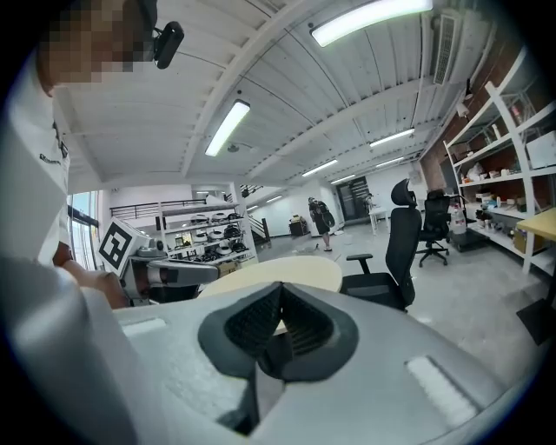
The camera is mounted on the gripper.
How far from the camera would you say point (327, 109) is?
That's 174.5 cm.
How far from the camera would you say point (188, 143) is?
That's 178.6 cm.
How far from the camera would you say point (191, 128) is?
That's 149.2 cm.
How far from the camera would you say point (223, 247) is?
That's 283.4 cm.
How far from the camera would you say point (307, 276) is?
That's 72.6 cm.
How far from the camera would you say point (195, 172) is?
That's 275.5 cm.
